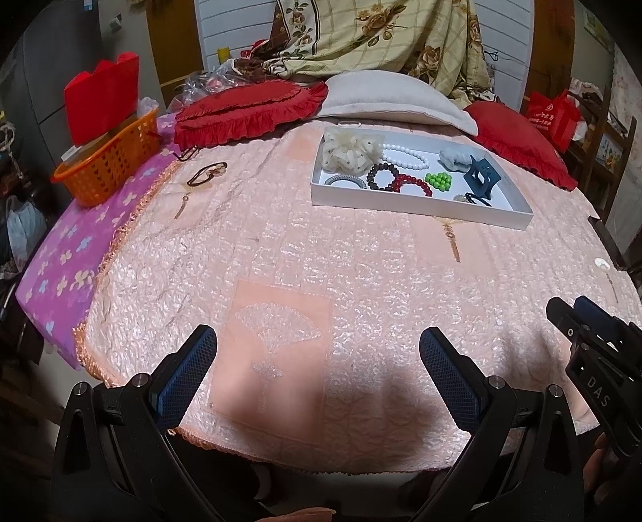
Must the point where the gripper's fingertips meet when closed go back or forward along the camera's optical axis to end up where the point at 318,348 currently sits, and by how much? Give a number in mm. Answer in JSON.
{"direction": "forward", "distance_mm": 67}

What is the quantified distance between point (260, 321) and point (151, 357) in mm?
119

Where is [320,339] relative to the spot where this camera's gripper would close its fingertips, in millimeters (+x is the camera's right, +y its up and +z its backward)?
(3, -30, -73)

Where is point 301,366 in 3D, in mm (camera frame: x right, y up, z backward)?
(-13, -84, -188)

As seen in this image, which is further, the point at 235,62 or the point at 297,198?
the point at 235,62

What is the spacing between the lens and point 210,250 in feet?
0.885

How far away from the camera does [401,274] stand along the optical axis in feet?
0.796

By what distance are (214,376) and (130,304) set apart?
14.5 centimetres

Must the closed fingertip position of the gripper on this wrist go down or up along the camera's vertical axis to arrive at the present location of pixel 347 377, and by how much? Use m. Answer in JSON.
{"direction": "down", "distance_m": 0.056}

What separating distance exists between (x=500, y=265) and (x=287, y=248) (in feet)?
0.848

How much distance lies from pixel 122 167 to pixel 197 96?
0.520 m

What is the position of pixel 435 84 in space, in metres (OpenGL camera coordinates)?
(0.520, 0.791, -0.790)

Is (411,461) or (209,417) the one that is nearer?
(411,461)

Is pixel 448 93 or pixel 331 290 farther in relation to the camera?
pixel 448 93

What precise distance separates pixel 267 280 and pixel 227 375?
10.2 centimetres

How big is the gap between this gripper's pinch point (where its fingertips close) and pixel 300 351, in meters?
0.078

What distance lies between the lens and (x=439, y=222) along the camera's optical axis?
11.41 inches

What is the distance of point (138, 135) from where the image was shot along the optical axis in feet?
1.380

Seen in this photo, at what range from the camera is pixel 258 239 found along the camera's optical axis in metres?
0.278

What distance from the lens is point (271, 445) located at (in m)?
0.148

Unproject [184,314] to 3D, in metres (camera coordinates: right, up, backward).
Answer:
(-0.132, -0.051, -0.217)

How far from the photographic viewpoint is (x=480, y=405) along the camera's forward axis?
0.185ft

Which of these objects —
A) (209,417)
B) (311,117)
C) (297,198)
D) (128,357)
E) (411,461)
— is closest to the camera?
(411,461)

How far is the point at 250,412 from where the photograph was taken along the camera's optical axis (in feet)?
0.535

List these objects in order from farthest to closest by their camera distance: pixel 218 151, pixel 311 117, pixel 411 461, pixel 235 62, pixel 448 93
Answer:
pixel 448 93 > pixel 235 62 > pixel 311 117 > pixel 218 151 > pixel 411 461

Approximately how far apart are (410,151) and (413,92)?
0.686ft

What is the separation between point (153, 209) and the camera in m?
0.337
